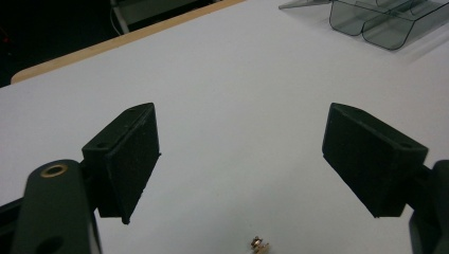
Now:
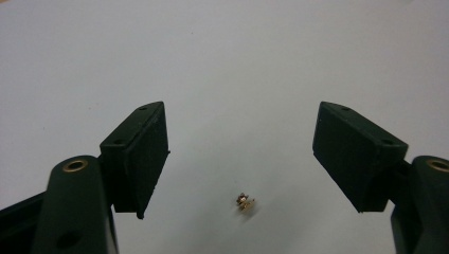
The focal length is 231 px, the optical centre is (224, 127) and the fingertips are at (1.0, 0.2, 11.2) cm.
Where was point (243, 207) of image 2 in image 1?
[258, 250]
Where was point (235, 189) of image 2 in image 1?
[249, 233]
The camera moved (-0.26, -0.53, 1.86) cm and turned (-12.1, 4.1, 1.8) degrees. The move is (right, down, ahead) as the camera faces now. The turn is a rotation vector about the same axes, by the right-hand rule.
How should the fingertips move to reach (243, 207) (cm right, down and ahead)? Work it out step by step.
Same point in image 1: (258, 250)
Lens distortion: small
Without the rotation = (258, 250) rotated by (12.1, -4.1, -1.8) degrees = (242, 192)
Shift in y = 192 - 207 = -15 px
Pixels from centre = 192 - 127 = 65 px
Depth = (focal length * move down - pixels from centre * move ahead) / shift = (231 * (-0.53) - 65 * 1.86) / (-15) = (-122.43 - 120.9) / (-15) = -243.33 / (-15) = 16.2 cm
Right of the camera = (x - centre x) * depth / focal length = (243 - 224) * 16.2 / 231 = 1.3 cm
Down from the camera = (y - centre y) * depth / focal length = (207 - 127) * 16.2 / 231 = 5.6 cm
Offset = (right, down, depth) - fingertips = (1.3, 5.6, 16.2) - (1.0, 0.2, 11.2) = (0.3, 5.4, 5.0) cm
Would the fingertips close on that exact spot? no
